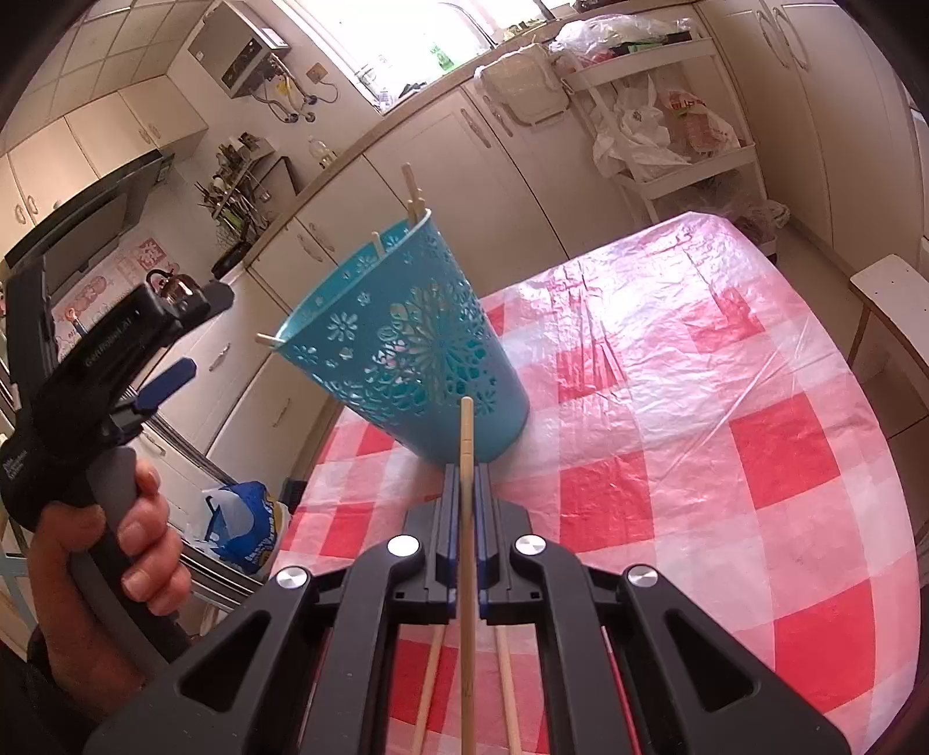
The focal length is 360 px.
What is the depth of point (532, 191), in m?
0.931
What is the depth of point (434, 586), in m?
0.071
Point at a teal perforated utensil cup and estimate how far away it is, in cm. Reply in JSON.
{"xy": [395, 334], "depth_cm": 18.4}
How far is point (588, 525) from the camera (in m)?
0.183
